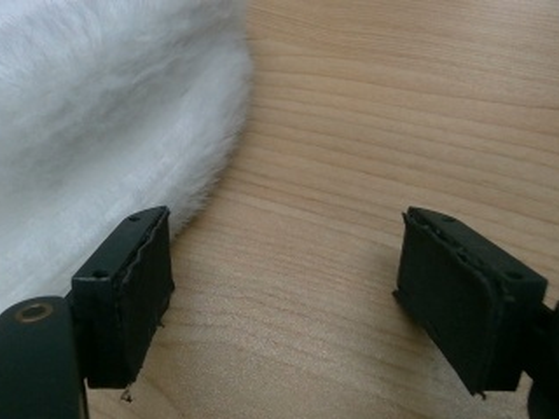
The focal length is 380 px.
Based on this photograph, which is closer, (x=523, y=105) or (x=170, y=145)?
(x=170, y=145)

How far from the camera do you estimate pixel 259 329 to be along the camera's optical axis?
131 mm

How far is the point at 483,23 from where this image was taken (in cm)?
20.0

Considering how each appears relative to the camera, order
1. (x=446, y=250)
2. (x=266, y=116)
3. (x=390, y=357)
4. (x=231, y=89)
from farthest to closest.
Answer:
(x=266, y=116) → (x=231, y=89) → (x=390, y=357) → (x=446, y=250)

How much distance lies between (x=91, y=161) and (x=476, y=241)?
0.113 m

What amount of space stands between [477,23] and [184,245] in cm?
18.4

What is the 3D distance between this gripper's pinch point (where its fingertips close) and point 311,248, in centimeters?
3.5

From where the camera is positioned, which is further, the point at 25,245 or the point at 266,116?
the point at 266,116

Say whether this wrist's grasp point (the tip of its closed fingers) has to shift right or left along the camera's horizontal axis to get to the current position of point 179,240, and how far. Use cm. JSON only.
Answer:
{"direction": "left", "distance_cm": 4.0}

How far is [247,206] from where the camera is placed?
15.3cm

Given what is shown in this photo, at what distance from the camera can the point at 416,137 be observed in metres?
0.168

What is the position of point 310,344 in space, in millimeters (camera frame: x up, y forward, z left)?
(-46, 129, -10)

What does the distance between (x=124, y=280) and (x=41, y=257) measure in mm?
61

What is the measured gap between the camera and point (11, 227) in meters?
0.110

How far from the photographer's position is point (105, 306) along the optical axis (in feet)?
0.212

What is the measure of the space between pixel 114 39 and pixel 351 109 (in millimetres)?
104

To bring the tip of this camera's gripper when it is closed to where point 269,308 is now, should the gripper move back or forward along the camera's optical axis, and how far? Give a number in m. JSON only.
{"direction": "forward", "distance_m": 0.022}

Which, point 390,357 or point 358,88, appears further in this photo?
point 358,88

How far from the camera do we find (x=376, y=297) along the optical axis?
0.450 feet

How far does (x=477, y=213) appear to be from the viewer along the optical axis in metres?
0.152

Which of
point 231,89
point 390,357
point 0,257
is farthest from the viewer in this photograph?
point 231,89

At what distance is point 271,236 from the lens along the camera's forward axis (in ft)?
0.484

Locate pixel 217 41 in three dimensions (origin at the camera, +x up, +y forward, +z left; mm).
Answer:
(65, 145, 24)

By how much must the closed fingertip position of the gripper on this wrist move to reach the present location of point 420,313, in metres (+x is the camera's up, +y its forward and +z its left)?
(-0.017, -0.016, -0.034)

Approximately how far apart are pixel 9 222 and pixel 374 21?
0.613 ft

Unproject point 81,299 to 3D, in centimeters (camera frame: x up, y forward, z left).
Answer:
(-1.6, 6.4, 3.5)

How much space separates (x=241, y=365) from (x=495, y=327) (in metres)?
0.081
